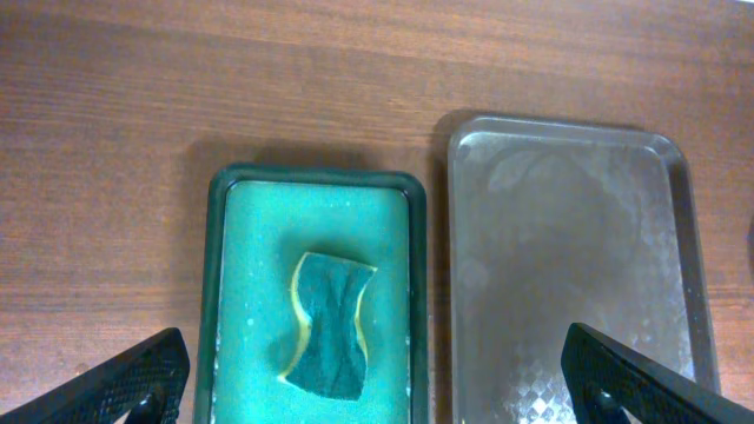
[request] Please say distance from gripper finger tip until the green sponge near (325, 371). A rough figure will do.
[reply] 247 millimetres
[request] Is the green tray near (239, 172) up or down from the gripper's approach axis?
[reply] Down
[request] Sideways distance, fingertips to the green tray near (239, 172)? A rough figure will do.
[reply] Left by 124 millimetres
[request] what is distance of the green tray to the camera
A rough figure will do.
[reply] 341 millimetres
